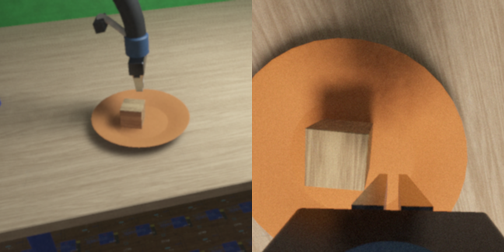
I need the actual distance from the plate at pixel <348, 93> to the block at pixel <338, 154>, not the on-screen one. Give it in meters. Return JSON. -> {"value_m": 0.068}
In this photo, does the point at <387, 85> lie less than 0.4 m from the point the shot was taken from? Return JSON. -> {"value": true}
Need depth of the plate at pixel <348, 93> from the camera. Give it in meters. Return JSON. -> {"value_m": 0.210}
